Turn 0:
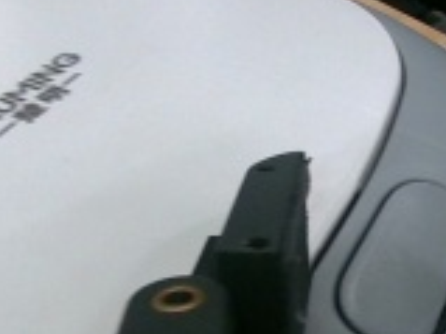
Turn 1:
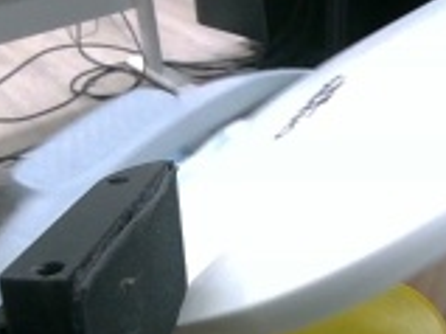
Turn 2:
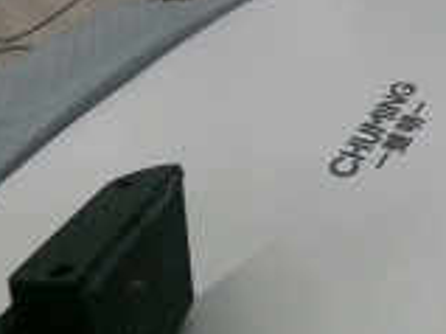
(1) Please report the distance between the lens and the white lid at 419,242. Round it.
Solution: 10 centimeters
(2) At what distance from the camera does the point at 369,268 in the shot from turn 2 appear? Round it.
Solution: 10 centimeters
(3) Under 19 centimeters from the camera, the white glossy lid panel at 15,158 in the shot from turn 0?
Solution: Yep
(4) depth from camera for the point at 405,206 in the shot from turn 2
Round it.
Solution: 11 centimeters
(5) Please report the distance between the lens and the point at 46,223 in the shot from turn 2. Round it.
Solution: 12 centimeters
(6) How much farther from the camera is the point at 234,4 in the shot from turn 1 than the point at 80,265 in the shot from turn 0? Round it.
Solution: 202 centimeters
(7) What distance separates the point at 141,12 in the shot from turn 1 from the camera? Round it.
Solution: 201 centimeters
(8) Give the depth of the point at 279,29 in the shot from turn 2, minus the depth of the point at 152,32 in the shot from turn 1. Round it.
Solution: -187 centimeters
